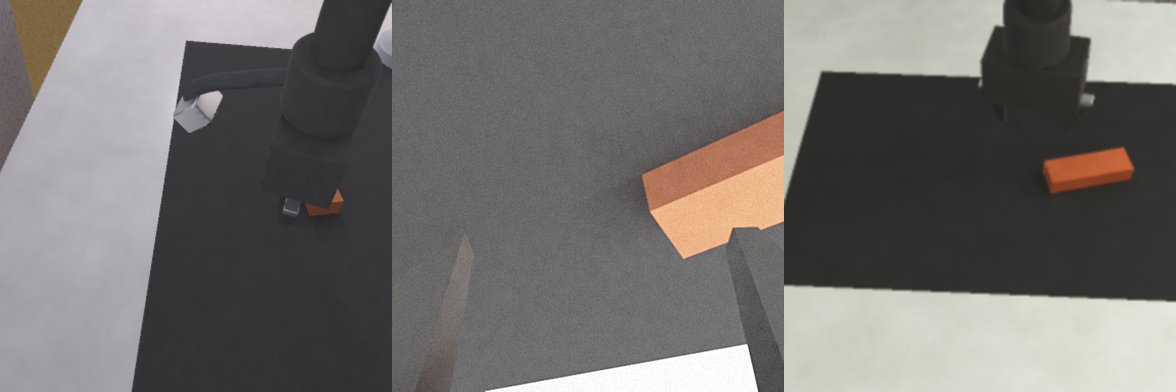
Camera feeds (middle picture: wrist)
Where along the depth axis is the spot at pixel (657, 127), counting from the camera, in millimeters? ~153 mm
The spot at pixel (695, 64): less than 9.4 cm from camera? no
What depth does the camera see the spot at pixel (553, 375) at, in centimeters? ~29.1 cm
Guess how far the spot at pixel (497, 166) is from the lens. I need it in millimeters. ~161 mm
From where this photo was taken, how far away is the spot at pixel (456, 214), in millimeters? ~177 mm
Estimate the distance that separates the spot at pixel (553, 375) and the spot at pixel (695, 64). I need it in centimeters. ~22.9 cm
